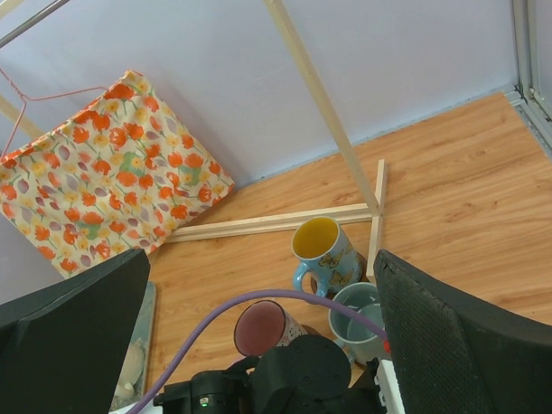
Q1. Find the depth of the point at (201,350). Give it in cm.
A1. 74.9 cm

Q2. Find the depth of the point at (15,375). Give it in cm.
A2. 7.4 cm

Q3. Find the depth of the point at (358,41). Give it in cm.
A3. 76.1 cm

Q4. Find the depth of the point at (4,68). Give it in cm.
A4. 82.4 cm

